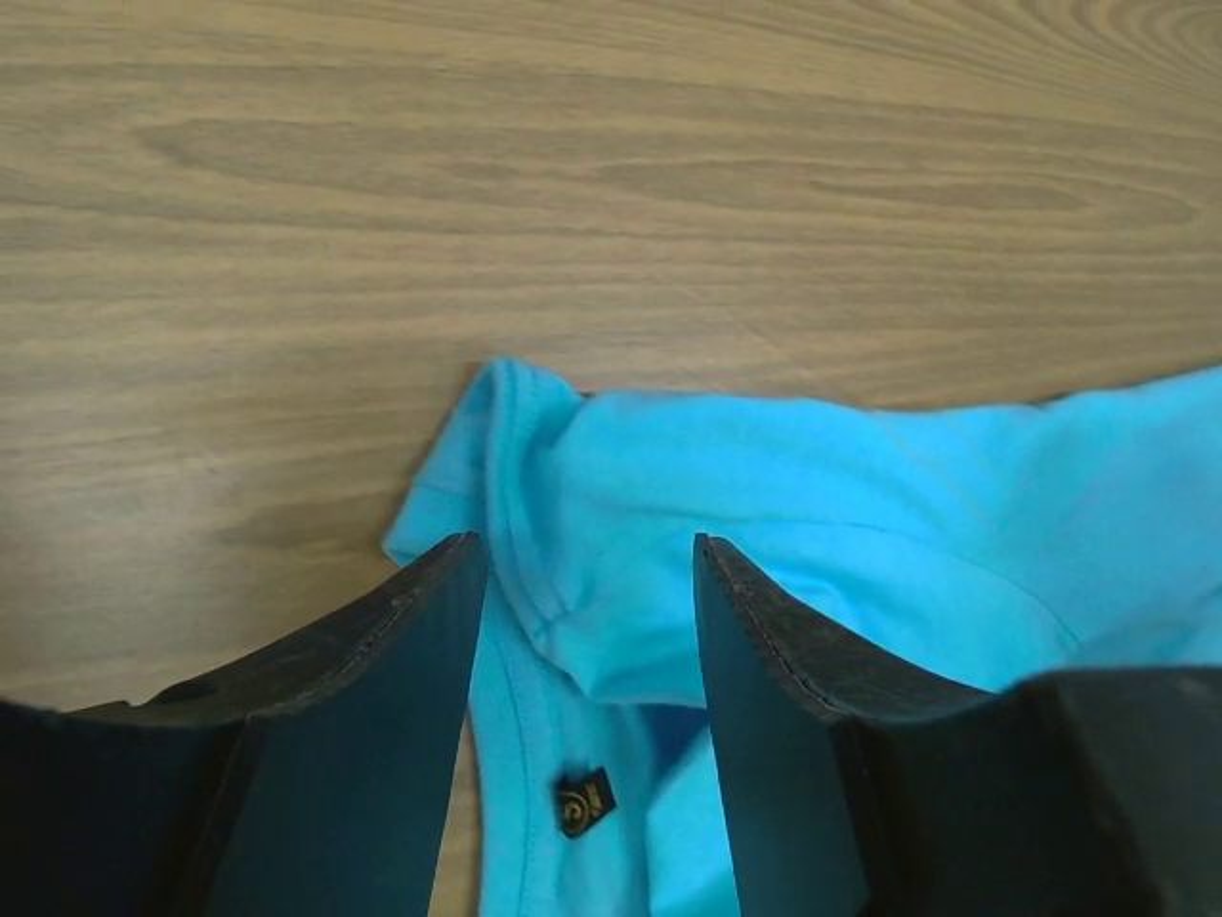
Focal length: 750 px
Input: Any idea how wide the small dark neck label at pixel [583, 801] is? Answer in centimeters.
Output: 1.6 centimeters.
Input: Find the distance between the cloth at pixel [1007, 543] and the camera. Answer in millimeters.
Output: 261 millimeters.
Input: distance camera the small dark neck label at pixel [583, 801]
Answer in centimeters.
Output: 20.5 centimeters.
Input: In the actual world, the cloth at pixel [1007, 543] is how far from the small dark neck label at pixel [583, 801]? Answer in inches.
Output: 6.7 inches.
